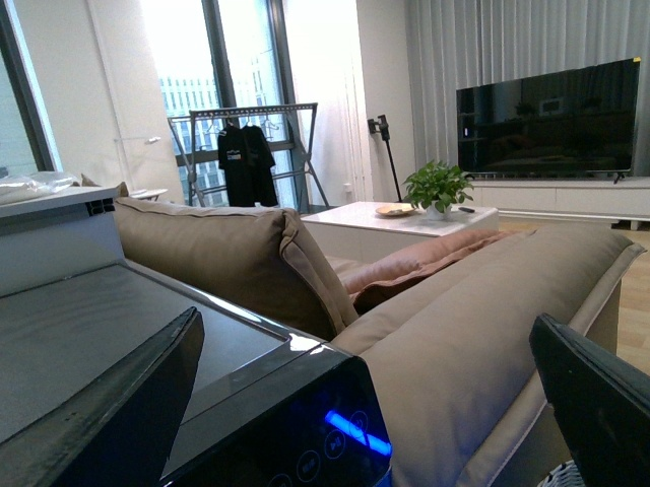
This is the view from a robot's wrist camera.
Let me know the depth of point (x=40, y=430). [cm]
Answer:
6.2 centimetres.
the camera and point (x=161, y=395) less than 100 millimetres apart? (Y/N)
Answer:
Y.
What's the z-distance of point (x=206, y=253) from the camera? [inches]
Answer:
29.8 inches.
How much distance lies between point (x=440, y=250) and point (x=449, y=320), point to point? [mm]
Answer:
547 millimetres.
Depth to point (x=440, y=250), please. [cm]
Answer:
111.4 centimetres.
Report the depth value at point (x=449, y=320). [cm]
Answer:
59.4 centimetres.
